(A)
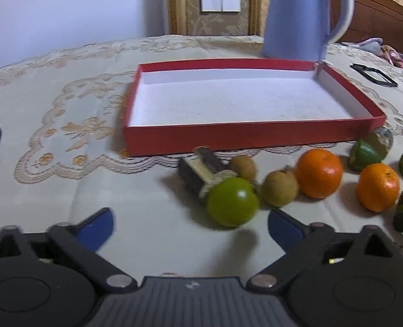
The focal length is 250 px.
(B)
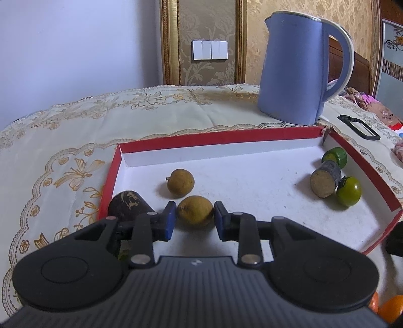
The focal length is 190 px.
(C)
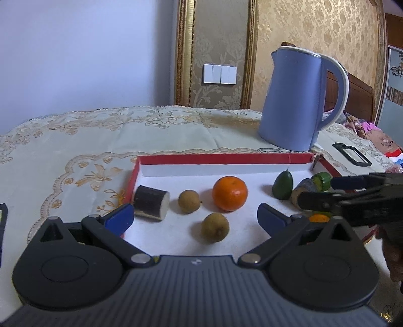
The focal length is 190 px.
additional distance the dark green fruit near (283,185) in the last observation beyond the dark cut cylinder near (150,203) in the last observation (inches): 1.9
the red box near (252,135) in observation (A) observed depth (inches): 9.2
